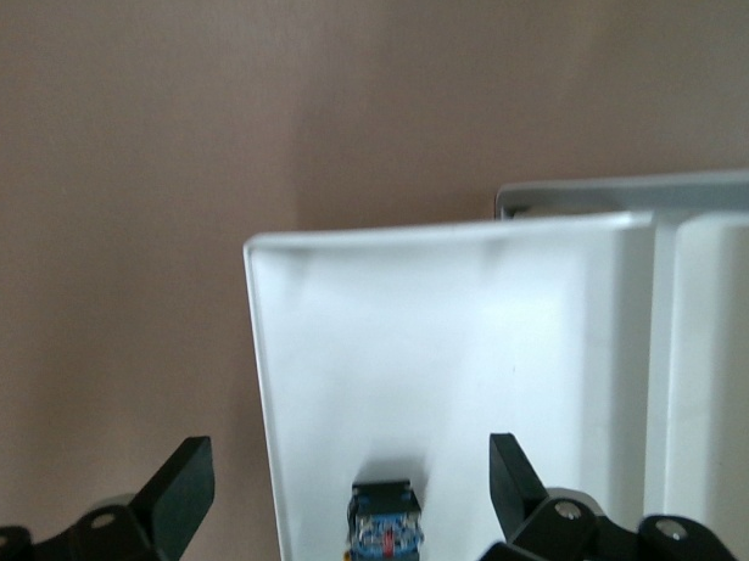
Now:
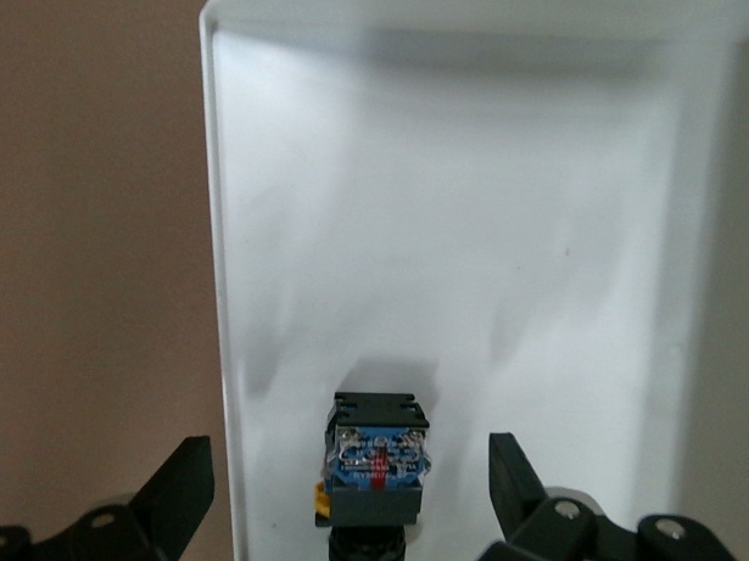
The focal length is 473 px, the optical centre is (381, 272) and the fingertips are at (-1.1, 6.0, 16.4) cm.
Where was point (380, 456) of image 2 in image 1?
[388, 534]
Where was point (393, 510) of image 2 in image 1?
out of view
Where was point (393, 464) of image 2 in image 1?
[398, 540]
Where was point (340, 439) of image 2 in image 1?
[359, 524]
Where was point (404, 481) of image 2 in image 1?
[406, 550]
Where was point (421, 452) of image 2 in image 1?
[417, 528]
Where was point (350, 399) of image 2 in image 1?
[363, 490]
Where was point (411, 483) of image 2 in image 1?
[411, 551]
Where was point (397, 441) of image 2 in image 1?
[399, 523]
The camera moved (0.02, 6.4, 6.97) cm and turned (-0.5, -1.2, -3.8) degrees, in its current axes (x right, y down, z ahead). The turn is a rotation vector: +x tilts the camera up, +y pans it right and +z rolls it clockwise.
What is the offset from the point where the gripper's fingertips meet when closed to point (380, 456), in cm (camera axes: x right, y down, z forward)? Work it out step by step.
Same point in image 1: (388, 534)
Lens distortion: small
Without the rotation = (388, 534) rotated by (0.5, 1.2, 3.8) degrees = (381, 529)
Parallax in y = 529 − 456 = 73 px
Pixels from centre = 529 − 272 = 257 px
Depth = (focal length × move down − pixels from centre × move ahead) ÷ parallax = (473 × 6.4 − 257 × 6.97) ÷ 73 = (3027.2 − 1791.29) ÷ 73 = 1235.91 ÷ 73 = 16.9 cm
Right of the camera = (x − centre x) × depth ÷ focal length = (380 − 381) × 16.9 ÷ 473 = 0.0 cm
Down from the camera = (y − centre y) × depth ÷ focal length = (456 − 272) × 16.9 ÷ 473 = 6.6 cm
Offset = (right, down, depth) − fingertips = (0.0, 6.6, 16.9) − (-1.1, 6.0, 16.4) = (1.1, 0.6, 0.5) cm
Between the fingers? maybe
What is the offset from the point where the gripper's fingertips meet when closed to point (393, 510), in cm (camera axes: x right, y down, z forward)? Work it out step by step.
Same point in image 1: out of view, so can't triangulate
Depth ≈ 16.8 cm
Right of the camera = (x − centre x) × depth ÷ focal length = (393 − 381) × 16.8 ÷ 473 = 0.4 cm
Down from the camera = (y − centre y) × depth ÷ focal length = (510 − 272) × 16.8 ÷ 473 = 8.5 cm
Offset = (right, down, depth) − fingertips = (0.4, 8.5, 16.8) − (-1.1, 6.0, 16.4) = (1.5, 2.5, 0.4) cm
Between the fingers? no
